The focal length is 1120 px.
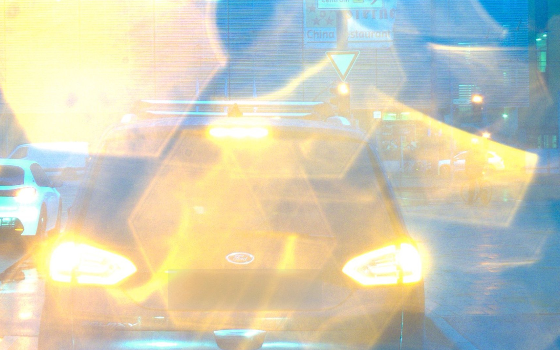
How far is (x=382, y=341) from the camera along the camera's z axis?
15.5 ft

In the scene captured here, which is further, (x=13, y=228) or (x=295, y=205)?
(x=13, y=228)

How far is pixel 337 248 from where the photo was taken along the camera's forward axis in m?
4.69

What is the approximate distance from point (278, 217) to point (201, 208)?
1.07ft

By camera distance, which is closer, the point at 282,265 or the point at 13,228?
the point at 282,265

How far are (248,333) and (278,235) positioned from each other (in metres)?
0.42

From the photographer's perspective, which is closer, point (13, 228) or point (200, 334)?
point (200, 334)

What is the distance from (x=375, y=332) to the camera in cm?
468

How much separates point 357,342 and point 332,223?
517mm

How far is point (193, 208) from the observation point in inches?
187

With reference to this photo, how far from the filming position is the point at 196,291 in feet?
15.6

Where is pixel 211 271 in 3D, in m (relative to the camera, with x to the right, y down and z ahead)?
(-0.29, 0.40, 4.72)

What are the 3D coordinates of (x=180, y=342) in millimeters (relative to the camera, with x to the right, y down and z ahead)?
(-416, 694, 4685)

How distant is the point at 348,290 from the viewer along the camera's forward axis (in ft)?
15.6

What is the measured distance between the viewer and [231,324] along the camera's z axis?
15.4 ft

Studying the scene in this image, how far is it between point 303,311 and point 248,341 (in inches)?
10.4

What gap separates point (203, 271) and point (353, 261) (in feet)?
2.07

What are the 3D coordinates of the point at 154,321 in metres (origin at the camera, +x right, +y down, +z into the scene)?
(-0.52, 0.61, 4.67)

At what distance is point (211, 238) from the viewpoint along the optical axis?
4727mm

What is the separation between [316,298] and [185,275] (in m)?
0.57

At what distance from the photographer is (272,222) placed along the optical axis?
15.5 ft
